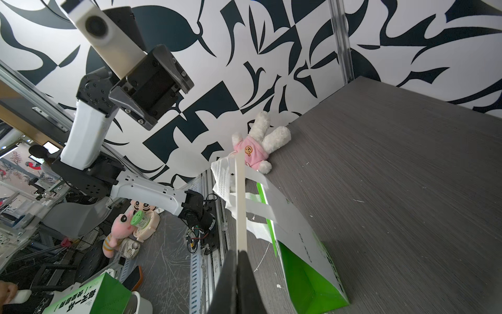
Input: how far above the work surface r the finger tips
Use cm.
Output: 36.7 cm
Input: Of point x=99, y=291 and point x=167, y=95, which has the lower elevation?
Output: point x=99, y=291
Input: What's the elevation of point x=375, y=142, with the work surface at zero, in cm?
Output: 0.0 cm
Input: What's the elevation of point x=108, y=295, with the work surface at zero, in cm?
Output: 14.8 cm
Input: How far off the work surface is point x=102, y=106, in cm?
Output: 46.3 cm
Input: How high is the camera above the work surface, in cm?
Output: 45.4 cm
